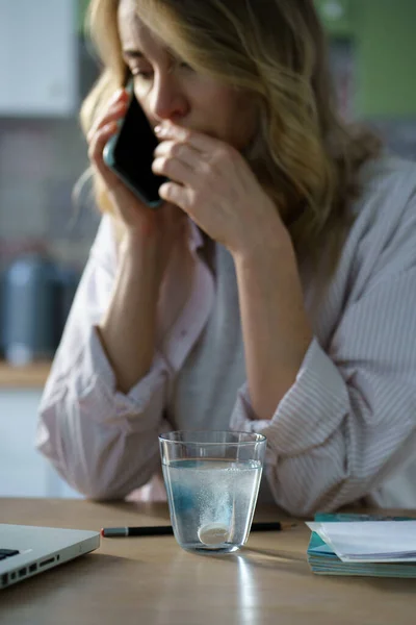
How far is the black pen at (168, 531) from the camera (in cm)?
126.1
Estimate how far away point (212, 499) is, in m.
1.191
